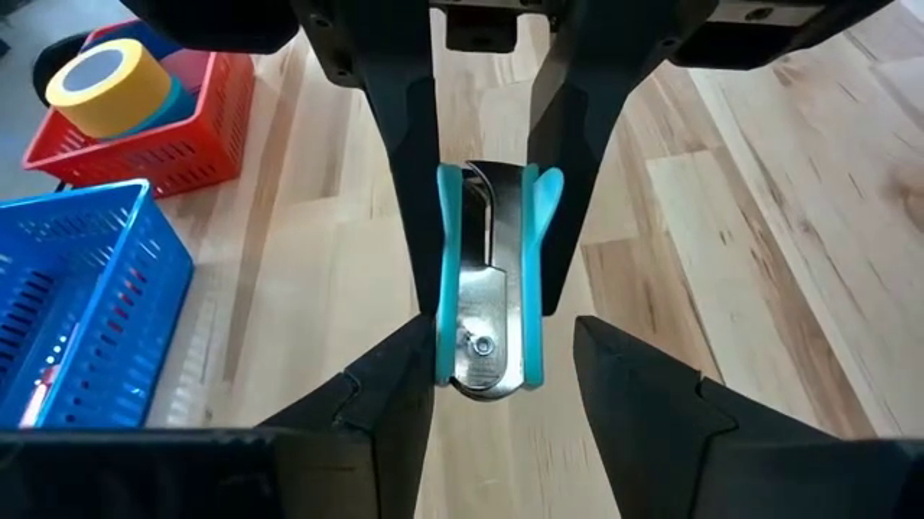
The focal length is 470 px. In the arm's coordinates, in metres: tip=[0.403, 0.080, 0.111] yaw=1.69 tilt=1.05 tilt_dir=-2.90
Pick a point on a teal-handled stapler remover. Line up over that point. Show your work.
Teal-handled stapler remover: pixel (487, 281)
Spot straight below the gripper: (508, 345)
Gap right in the image ~ -0.002 m
Gap up in the image ~ 0.007 m
Image right, in the arm's axes = (cos(yaw), sin(yaw)) = (cos(1.69), sin(1.69)) = (-0.119, 0.993)
Image up, in the arm's axes = (-sin(yaw), cos(yaw)) = (-0.993, -0.119)
Move = gap right * image right + gap up * image up = -0.002 * (-0.119, 0.993) + 0.007 * (-0.993, -0.119) = (-0.007, -0.003) m
New position = tip + move = (0.403, 0.080) + (-0.007, -0.003) = (0.396, 0.077) m
Length of the move = sqrt((-0.007)**2 + (-0.003)**2) = 0.008 m
Lined up already (within 0.02 m)? 0.008 < 0.02, so yes
